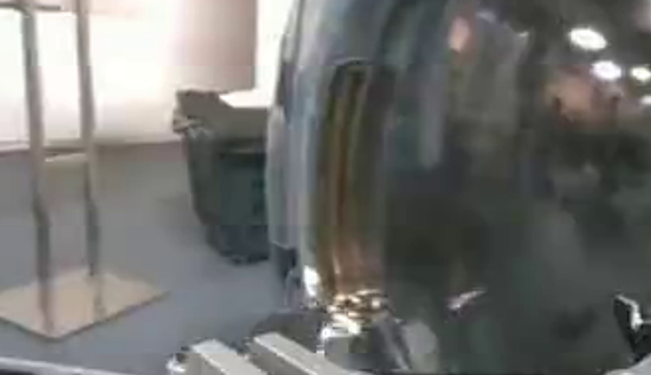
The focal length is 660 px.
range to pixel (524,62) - 37 cm.
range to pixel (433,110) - 43 cm.
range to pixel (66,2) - 160 cm.
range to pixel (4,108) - 345 cm.
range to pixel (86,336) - 146 cm.
